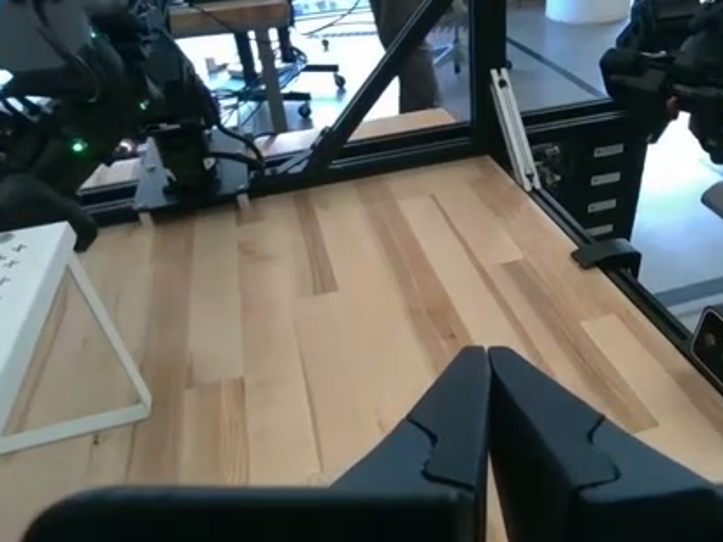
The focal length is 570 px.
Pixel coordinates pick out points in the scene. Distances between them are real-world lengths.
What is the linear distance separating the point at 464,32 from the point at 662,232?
5.144 ft

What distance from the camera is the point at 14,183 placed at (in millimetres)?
425

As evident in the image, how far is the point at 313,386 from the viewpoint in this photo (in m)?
0.443

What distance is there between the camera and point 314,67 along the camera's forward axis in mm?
3580

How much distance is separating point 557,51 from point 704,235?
246.1cm

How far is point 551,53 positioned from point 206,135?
376.7 centimetres

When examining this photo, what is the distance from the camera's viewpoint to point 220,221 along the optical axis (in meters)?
0.686

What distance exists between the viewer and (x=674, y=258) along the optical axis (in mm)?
1820

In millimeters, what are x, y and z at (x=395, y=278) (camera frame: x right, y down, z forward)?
(34, 7, 545)

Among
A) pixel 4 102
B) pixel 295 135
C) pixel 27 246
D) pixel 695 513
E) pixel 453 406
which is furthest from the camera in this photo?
pixel 295 135

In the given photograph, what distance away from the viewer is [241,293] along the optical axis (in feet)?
1.833

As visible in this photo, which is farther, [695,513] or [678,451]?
[678,451]

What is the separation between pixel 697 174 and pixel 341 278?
7.493 ft

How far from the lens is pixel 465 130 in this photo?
76.6cm

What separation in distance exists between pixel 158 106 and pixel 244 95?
2248mm

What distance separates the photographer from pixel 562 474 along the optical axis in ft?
0.194

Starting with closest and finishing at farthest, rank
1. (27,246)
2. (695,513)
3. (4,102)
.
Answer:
(695,513) → (27,246) → (4,102)

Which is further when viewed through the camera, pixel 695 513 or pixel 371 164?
pixel 371 164

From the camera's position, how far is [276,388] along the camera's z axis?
0.448 meters

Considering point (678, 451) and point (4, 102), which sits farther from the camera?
point (4, 102)

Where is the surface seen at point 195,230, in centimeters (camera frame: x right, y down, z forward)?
(-18.5, -4.5, 67.3)

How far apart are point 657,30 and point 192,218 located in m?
0.621

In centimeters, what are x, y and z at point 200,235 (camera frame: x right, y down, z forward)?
(-17.7, -3.9, 66.4)
